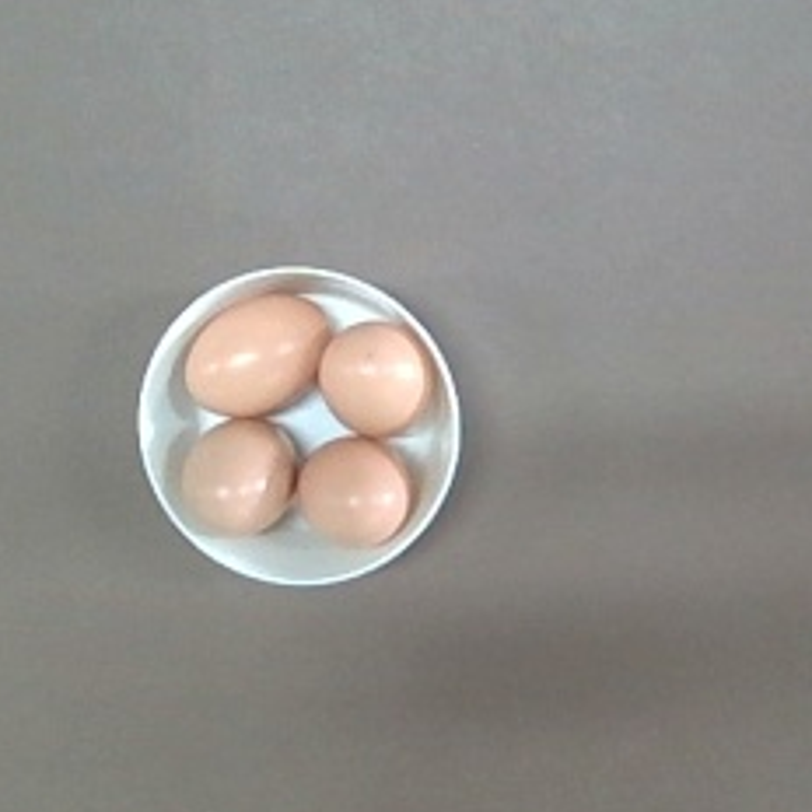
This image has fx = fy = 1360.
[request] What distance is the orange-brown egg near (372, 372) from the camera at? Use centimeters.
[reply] 49.5 cm.
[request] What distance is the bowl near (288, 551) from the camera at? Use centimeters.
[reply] 51.3 cm.
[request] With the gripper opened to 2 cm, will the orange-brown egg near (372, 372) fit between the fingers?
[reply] No.
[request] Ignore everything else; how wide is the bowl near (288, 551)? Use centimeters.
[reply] 12.1 cm.
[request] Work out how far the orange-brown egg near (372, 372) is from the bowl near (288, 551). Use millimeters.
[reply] 77 mm.
